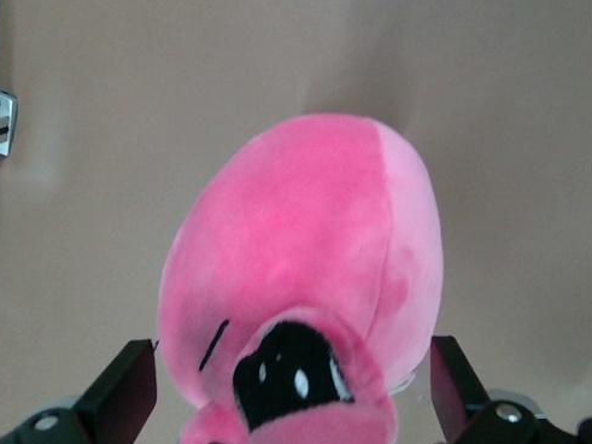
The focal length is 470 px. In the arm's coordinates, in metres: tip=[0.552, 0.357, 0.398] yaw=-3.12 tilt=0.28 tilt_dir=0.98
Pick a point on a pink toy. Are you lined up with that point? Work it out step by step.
Pink toy: pixel (300, 292)
Where the gripper would land: (292, 344)
Gap right in the picture ≈ -0.001 m
Gap up in the picture ≈ 0.006 m
Picture right, in the arm's axes = (cos(yaw), sin(yaw)) = (cos(-3.12), sin(-3.12)) = (-1.000, -0.022)
Picture up, in the arm's axes = (-sin(yaw), cos(yaw)) = (0.022, -1.000)
Move = gap right × picture right + gap up × picture up = -0.001 × (-1.000, -0.022) + 0.006 × (0.022, -1.000) = (0.001, -0.006) m
Goal = tip + move = (0.552, 0.357) + (0.001, -0.006) = (0.553, 0.351) m
Length of the move = √(0.001² + (-0.006)²) = 0.006 m
Lined up (within 0.02 m)? 0.006 < 0.02, so yes
